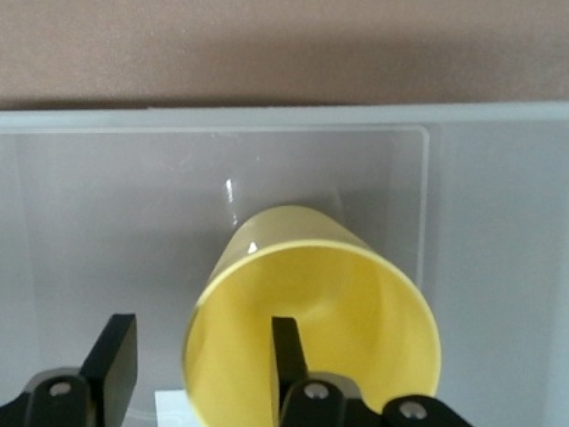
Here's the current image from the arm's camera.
- How far left/right must the TCP travel to sit in line with the cup at x=323, y=331? (Unit: mm)
- That's 48 millimeters right.
- find the forward offset of the cup at x=323, y=331 from the fingertips along the gripper's axis
(Unit: mm)
- Looks like 66 millimeters.
